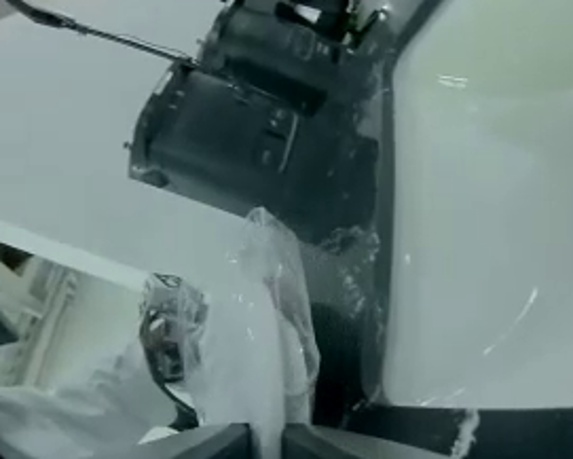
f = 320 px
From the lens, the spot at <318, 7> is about 183.1 cm away.
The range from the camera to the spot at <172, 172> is 109.1 cm.
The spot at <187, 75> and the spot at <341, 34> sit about 124.7 cm from each other.
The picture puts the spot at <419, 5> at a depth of 24.3 cm.
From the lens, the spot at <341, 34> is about 195.2 cm away.
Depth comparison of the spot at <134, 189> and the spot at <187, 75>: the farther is the spot at <187, 75>.
